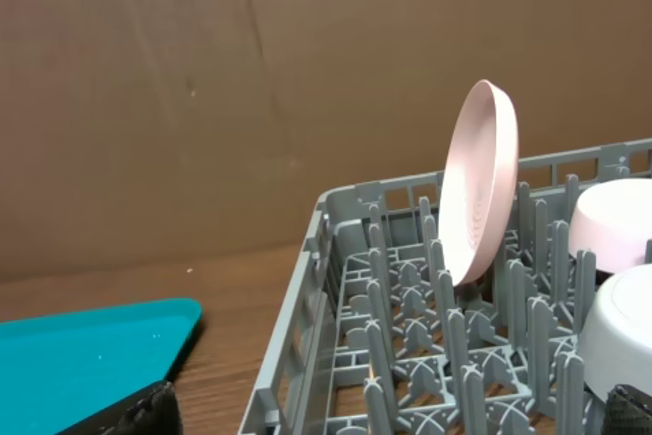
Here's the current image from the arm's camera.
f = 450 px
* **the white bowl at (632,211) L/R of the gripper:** right
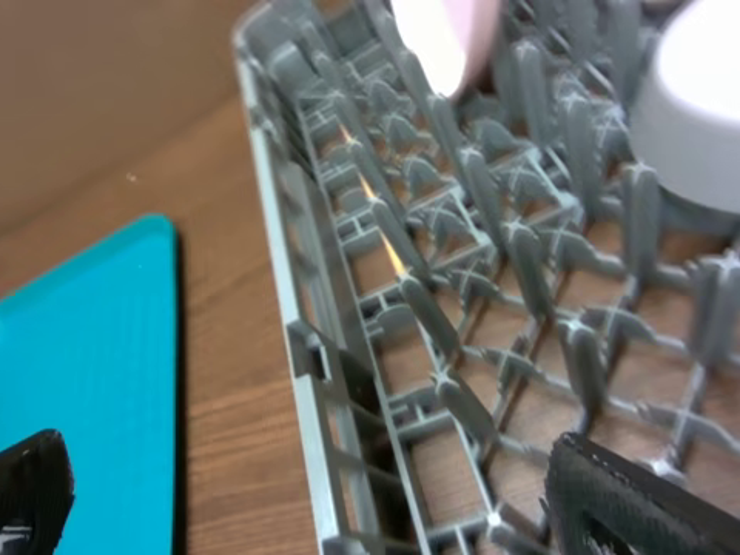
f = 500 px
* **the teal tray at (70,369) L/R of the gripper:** left
